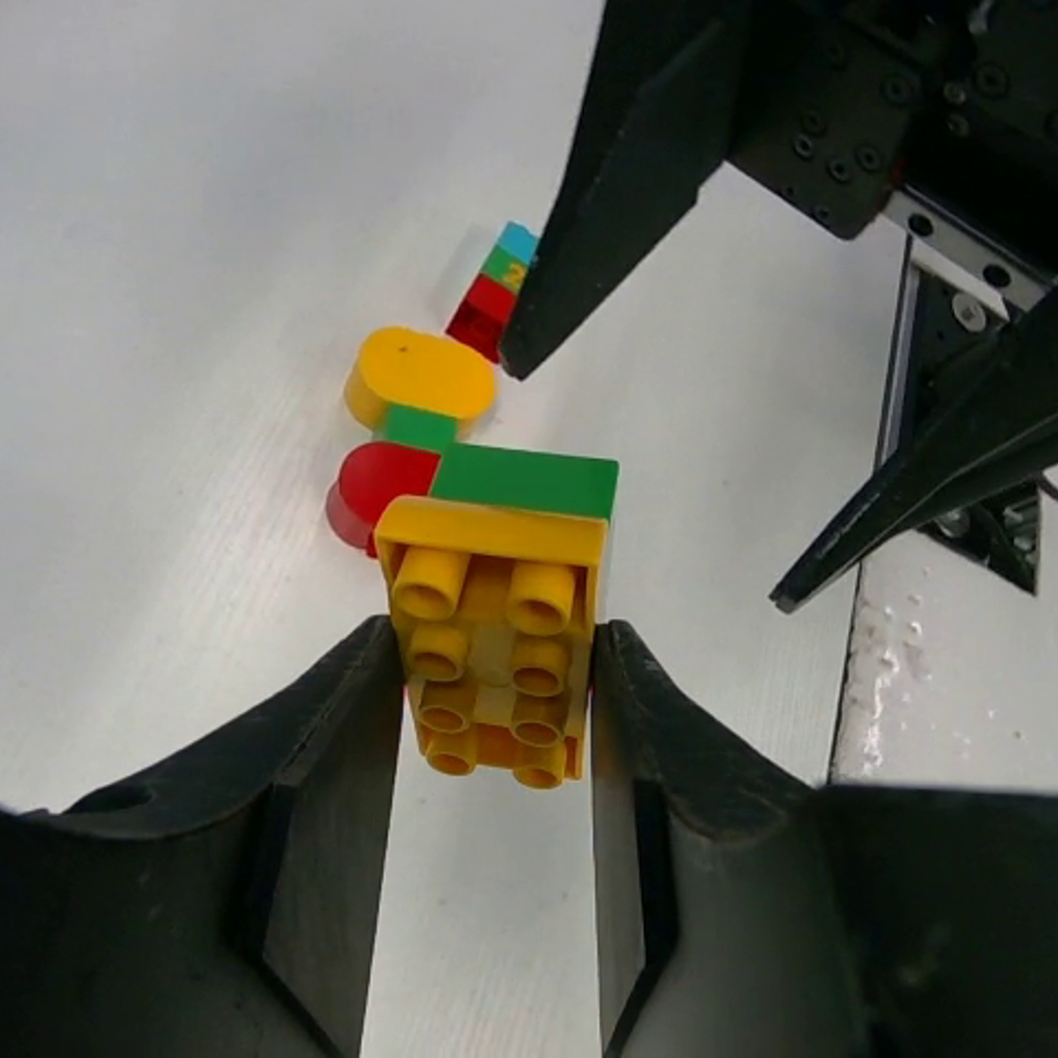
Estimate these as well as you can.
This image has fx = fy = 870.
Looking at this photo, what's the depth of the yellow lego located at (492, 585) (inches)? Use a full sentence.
The z-distance from the camera to the yellow lego located at (492, 585) is 4.8 in.
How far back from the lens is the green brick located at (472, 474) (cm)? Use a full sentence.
Looking through the camera, the green brick located at (472, 474) is about 14.5 cm away.
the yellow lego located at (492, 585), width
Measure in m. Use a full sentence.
To fit around the yellow lego located at (492, 585), the fingers should spread 0.029 m.
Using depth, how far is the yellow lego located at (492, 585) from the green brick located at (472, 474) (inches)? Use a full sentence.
As the crow flies, the yellow lego located at (492, 585) to the green brick located at (472, 474) is 1.1 in.
